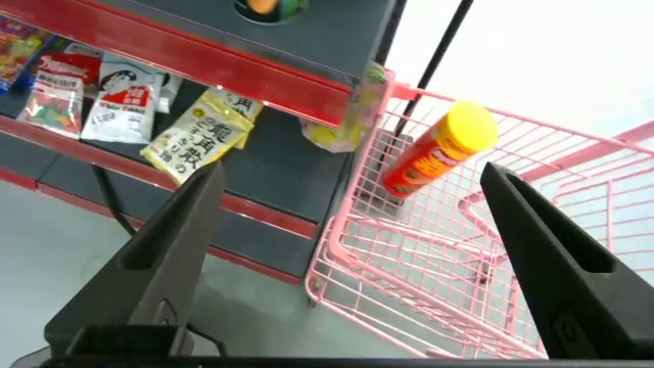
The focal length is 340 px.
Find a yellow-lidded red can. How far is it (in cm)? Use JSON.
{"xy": [462, 134], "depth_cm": 40.9}
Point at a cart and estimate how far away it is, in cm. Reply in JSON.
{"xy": [421, 275], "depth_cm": 116.9}
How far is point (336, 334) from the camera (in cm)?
107.3
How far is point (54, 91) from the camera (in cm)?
67.1
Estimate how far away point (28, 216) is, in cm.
110.7
